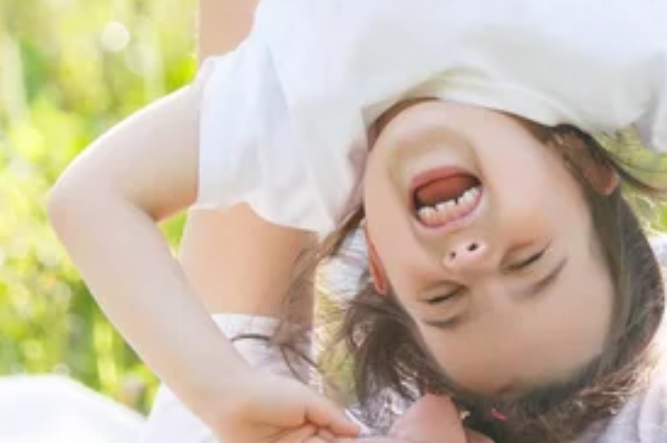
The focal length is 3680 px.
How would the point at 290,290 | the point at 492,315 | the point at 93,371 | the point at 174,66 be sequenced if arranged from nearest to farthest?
1. the point at 492,315
2. the point at 290,290
3. the point at 93,371
4. the point at 174,66

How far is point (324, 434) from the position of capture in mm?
3520

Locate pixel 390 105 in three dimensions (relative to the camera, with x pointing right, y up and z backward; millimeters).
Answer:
(55, 111, -3528)

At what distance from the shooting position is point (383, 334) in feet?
12.7

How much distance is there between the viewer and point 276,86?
3.57 meters

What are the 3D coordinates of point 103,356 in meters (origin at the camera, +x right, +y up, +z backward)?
(-0.38, -0.22, -6.06)

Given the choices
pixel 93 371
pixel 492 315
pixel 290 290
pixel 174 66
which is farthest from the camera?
pixel 174 66

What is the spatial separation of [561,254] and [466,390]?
0.72ft

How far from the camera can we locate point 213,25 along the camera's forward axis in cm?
434

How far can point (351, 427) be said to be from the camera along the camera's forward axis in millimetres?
3510

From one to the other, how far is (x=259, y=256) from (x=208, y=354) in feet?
2.33

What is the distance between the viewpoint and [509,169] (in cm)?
342

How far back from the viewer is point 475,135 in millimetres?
3427

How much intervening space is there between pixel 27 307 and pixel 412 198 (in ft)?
9.49

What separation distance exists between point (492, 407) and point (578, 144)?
28 centimetres

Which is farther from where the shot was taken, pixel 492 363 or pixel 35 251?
pixel 35 251

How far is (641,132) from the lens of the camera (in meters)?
3.63

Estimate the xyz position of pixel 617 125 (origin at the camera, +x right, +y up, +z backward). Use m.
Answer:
(0.28, 0.09, -3.57)

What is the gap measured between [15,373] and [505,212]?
110 inches

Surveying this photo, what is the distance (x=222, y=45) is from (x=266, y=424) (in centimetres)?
93

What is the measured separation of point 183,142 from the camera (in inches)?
141

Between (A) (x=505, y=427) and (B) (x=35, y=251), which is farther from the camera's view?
(B) (x=35, y=251)
